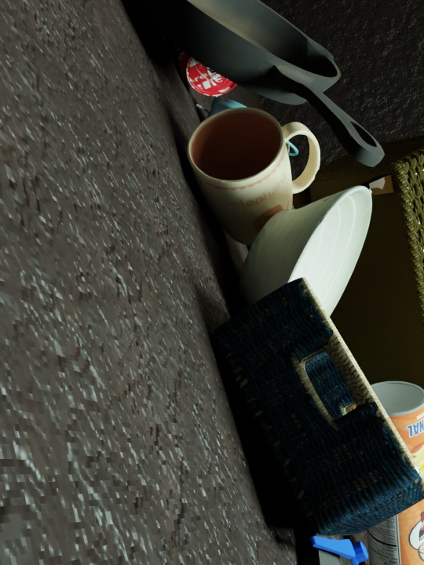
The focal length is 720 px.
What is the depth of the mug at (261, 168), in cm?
63.1
